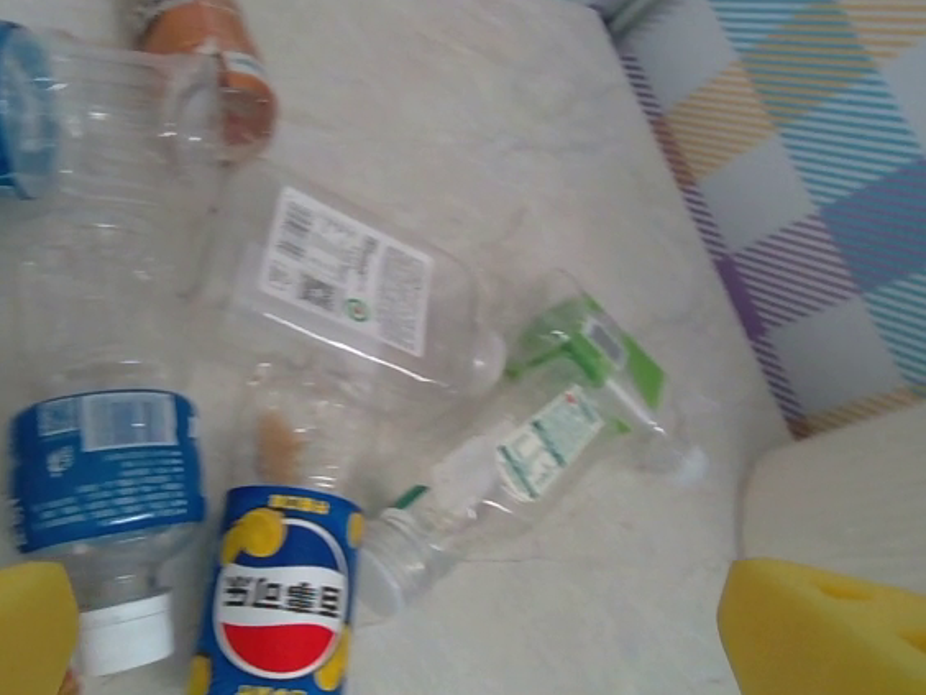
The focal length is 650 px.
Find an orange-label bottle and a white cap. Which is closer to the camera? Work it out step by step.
Orange-label bottle: at (183, 12), depth ≈ 30.0 cm
White cap: at (128, 636), depth ≈ 20.6 cm
Compare the depths: 20.6 < 30.0
Answer: white cap
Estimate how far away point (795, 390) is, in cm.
63.0
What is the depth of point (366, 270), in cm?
30.8
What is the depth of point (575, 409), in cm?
33.4
